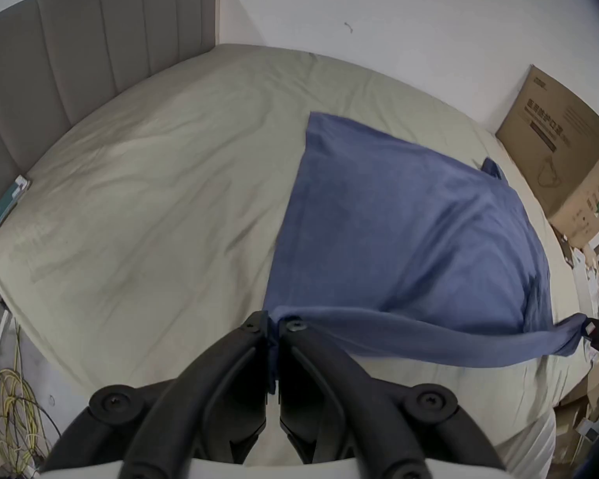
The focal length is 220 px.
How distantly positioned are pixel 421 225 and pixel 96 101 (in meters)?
0.726

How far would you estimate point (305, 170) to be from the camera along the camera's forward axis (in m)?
0.288

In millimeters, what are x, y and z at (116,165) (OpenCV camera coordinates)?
(-257, -102, 231)

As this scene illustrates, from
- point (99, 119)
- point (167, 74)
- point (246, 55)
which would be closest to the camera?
point (99, 119)

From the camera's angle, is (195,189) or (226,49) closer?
(195,189)

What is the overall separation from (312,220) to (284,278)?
0.075m

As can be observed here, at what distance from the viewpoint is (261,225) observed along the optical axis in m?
0.228

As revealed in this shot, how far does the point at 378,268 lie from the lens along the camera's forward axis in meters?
0.228

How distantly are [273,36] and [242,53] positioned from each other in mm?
260

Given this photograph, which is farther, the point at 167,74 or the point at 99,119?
the point at 167,74

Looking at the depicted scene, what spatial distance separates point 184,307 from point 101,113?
49.2 cm

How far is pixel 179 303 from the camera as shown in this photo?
6.60 inches

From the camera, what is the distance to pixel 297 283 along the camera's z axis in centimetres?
20.3

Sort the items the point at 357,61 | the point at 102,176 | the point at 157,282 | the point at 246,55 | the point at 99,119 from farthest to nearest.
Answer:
the point at 357,61, the point at 246,55, the point at 99,119, the point at 102,176, the point at 157,282

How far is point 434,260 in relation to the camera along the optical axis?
241 millimetres

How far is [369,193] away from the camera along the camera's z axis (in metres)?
0.280

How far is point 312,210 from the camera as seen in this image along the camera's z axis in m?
0.252

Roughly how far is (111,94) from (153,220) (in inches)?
19.71

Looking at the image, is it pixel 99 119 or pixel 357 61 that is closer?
pixel 99 119

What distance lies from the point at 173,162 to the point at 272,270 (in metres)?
0.200

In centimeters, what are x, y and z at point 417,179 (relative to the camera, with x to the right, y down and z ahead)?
(18.8, -9.0, 31.3)

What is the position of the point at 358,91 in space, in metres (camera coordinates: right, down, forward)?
(0.180, -0.412, 0.525)

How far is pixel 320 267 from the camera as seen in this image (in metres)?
0.216
